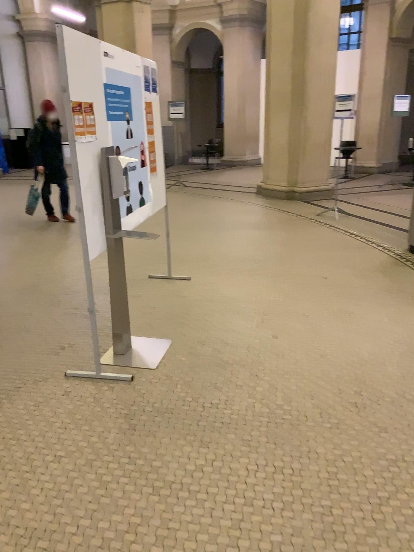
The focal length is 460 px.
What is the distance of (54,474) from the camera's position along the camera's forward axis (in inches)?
80.4

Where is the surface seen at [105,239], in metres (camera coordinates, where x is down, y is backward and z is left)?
(-0.19, -2.79, 0.61)

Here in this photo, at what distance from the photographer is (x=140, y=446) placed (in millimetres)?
2209

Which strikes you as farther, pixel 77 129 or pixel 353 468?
pixel 77 129

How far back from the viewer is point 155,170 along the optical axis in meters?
3.98

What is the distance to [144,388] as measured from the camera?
2686mm

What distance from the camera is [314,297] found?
3926 millimetres

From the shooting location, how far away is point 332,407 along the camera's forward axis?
8.11ft

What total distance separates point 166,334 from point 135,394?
0.78 meters

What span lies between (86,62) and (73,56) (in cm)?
8

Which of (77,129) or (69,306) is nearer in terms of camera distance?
(77,129)

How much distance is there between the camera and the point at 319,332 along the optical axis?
10.9 ft

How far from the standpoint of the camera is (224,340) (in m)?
3.23

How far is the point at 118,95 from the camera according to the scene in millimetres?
2961

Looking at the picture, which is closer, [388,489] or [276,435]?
[388,489]

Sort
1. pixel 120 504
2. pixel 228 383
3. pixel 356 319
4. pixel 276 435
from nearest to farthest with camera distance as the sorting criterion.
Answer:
pixel 120 504, pixel 276 435, pixel 228 383, pixel 356 319

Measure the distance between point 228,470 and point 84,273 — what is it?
4.19 feet

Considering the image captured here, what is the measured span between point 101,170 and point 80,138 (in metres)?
0.24

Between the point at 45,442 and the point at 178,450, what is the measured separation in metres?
0.66

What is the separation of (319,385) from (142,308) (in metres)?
1.68

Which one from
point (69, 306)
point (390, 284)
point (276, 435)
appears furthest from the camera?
point (390, 284)

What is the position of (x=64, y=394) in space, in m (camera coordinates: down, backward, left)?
(0.71, -2.62, 0.81)

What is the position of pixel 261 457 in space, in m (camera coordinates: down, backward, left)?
(0.87, -2.13, -0.25)
